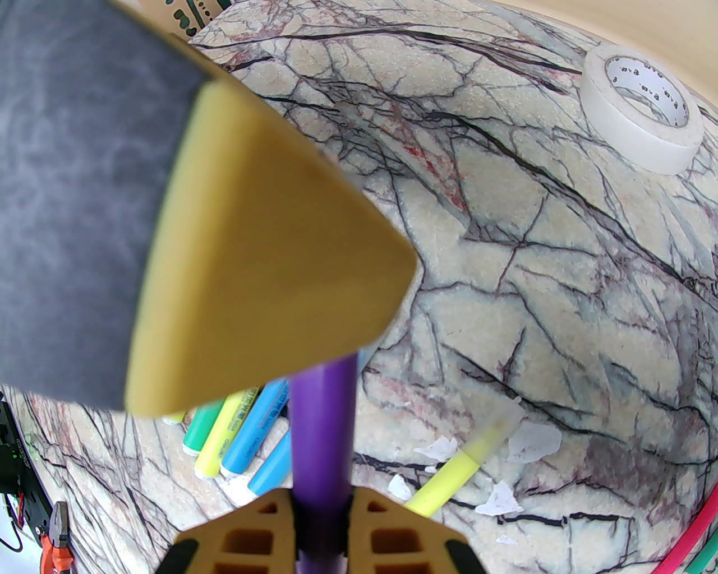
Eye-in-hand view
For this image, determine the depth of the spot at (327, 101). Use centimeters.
Close to 28.9 centimeters.
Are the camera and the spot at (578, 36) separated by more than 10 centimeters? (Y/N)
Y.
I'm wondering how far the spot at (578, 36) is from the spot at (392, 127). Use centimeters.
Straight line: 24.0 centimeters.
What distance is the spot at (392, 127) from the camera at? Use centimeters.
Approximately 25.7 centimeters.
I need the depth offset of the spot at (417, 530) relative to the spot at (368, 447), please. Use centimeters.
My estimate is -12.8 centimeters.
